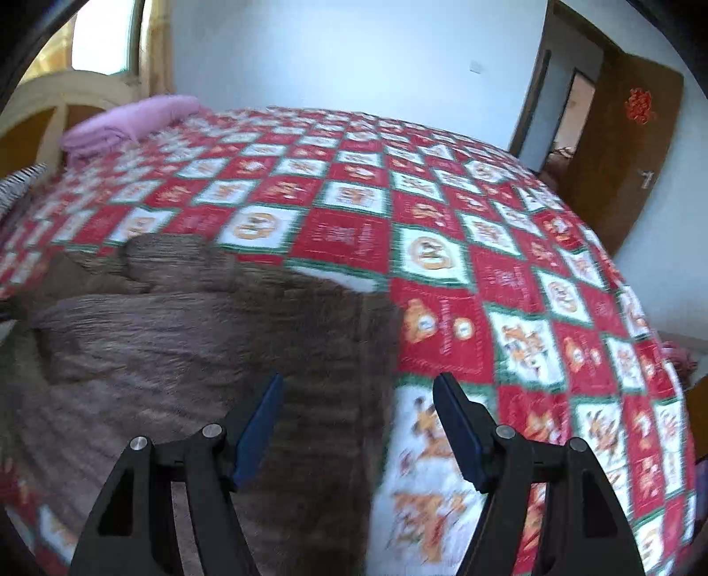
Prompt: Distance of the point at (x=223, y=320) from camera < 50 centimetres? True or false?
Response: True.

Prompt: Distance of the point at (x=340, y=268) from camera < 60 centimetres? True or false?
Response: True.

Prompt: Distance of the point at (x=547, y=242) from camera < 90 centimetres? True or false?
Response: True.

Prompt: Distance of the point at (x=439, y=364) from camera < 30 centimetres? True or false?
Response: True.

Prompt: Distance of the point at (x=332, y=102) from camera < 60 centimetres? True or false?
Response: False.

